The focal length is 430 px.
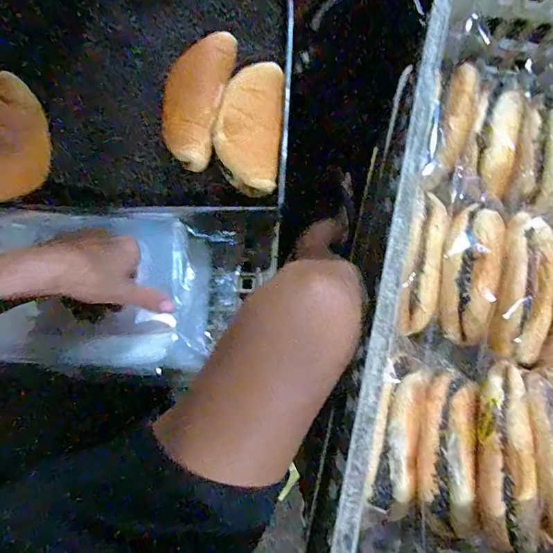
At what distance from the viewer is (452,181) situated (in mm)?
444

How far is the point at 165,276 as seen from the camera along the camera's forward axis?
0.481 metres

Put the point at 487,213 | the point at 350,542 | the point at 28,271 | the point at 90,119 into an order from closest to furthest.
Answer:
1. the point at 350,542
2. the point at 28,271
3. the point at 487,213
4. the point at 90,119

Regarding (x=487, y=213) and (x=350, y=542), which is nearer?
(x=350, y=542)

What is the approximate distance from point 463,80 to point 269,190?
233 mm

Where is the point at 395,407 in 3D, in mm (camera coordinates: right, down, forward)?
(105, 116, 378)

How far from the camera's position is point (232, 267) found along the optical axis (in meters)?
0.509

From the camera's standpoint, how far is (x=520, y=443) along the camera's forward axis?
351 millimetres

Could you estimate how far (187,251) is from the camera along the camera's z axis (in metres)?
0.491

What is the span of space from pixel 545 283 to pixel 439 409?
15.8 cm

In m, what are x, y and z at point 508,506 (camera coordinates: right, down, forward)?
(0.188, 0.187, 0.346)

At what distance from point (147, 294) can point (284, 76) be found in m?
0.291

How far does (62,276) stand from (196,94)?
239 millimetres

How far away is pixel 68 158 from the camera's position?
18.99 inches

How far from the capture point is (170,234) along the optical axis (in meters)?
0.479

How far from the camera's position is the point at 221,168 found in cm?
49.8

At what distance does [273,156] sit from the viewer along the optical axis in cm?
48.5

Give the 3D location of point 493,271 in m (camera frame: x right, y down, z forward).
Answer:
(0.208, -0.005, 0.409)

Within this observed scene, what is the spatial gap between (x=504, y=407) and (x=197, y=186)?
397mm

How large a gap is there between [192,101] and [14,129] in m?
0.200

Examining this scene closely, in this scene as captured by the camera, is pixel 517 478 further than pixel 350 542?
Yes

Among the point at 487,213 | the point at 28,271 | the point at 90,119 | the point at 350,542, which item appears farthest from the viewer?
the point at 90,119

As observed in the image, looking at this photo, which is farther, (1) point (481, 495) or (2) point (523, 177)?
(2) point (523, 177)
